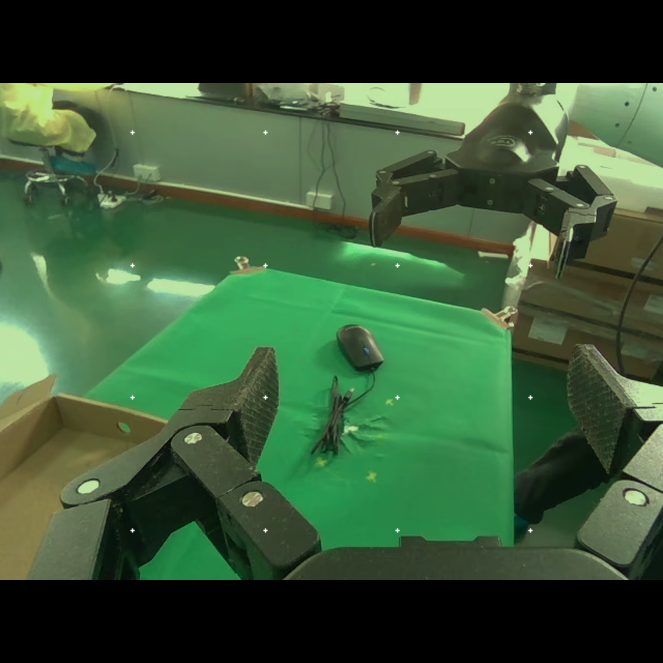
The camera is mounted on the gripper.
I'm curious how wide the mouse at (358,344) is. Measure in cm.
~5.8 cm.

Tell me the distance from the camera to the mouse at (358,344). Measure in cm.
~74.4 cm.

